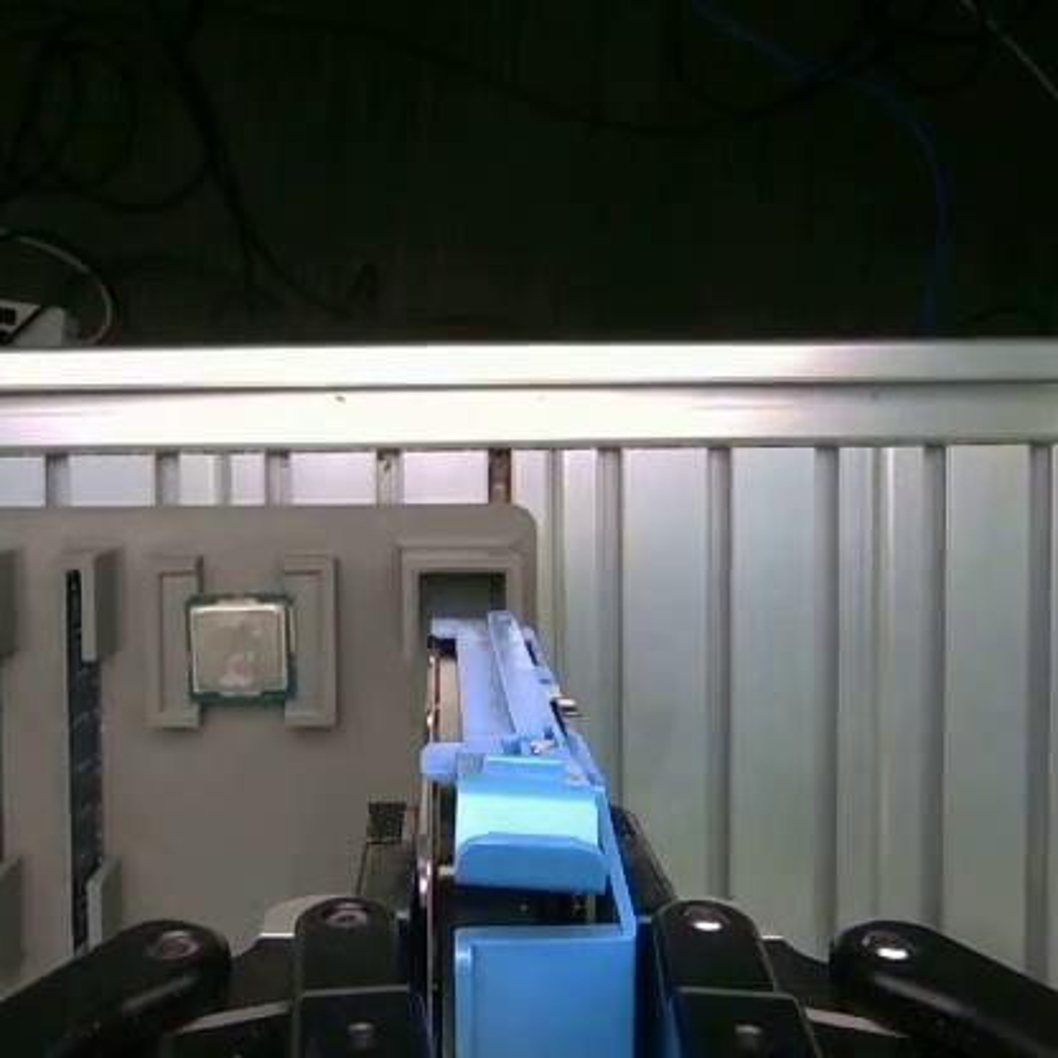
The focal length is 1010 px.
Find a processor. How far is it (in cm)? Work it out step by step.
Position in the image: (240, 647)
Edge pixels: (186, 647), (293, 647)
Size in pixels = 293 - 186 = 107 px
Real size ≈ 3.7 cm
Distance = focal length · real size / size in pixels = 1010 · 3.7 / 107 = 34.9 cm
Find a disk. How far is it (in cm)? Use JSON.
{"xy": [512, 792], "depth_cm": 12.9}
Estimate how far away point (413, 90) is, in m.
1.187
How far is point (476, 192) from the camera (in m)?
1.192
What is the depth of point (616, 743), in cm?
36.8
